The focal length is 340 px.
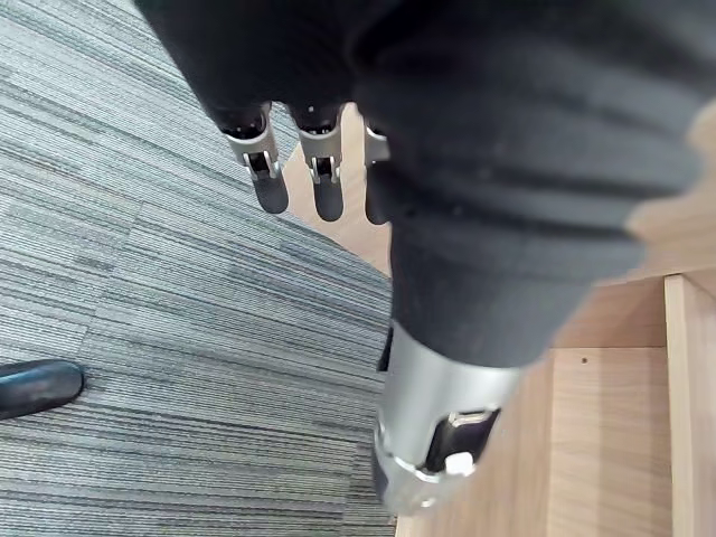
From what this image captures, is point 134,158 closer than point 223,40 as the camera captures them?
No

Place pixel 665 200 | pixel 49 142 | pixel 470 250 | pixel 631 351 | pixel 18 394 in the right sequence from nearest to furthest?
pixel 470 250 → pixel 665 200 → pixel 18 394 → pixel 49 142 → pixel 631 351

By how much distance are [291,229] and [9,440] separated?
497mm

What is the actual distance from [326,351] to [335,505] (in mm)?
272

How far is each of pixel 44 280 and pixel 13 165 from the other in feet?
0.570

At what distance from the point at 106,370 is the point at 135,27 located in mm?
587

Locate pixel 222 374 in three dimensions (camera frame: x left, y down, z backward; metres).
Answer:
(0.242, 0.160, -0.563)

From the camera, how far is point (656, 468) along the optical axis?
24.61 inches

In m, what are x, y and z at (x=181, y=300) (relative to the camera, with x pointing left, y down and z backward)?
(0.303, 0.037, -0.553)

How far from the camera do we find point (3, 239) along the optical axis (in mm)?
461

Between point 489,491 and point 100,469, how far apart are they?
679 mm

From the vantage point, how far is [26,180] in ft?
1.591

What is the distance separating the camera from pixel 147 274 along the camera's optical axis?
0.536 metres

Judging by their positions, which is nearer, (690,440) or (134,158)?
(690,440)

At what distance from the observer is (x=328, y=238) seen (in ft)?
2.309

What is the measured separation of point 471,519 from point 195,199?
0.790 meters

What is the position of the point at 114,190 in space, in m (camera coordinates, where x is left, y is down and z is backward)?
(0.400, -0.137, -0.536)

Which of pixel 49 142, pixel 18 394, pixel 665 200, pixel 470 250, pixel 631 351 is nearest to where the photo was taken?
pixel 470 250

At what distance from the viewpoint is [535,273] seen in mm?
44

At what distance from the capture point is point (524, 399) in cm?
78.1

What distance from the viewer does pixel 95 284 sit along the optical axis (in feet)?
1.651

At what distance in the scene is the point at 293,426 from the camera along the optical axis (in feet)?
1.980

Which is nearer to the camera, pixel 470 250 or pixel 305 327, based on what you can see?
pixel 470 250
